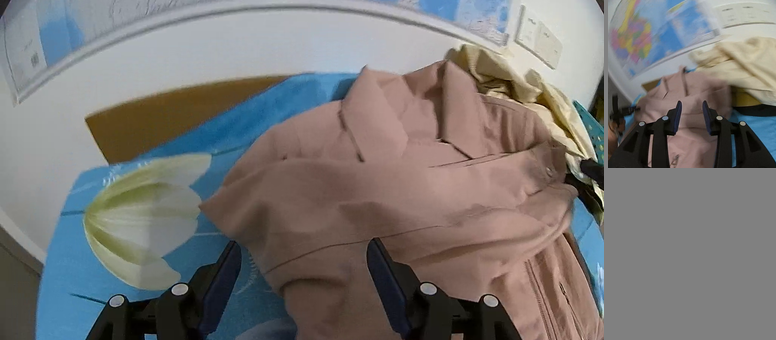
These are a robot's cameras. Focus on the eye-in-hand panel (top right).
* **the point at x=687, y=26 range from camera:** 22.6 cm.
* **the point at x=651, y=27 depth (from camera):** 25.5 cm.
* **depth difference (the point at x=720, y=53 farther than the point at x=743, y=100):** 3.1 cm.
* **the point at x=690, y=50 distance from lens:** 28.8 cm.
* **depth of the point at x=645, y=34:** 28.4 cm.
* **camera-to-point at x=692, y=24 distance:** 21.9 cm.
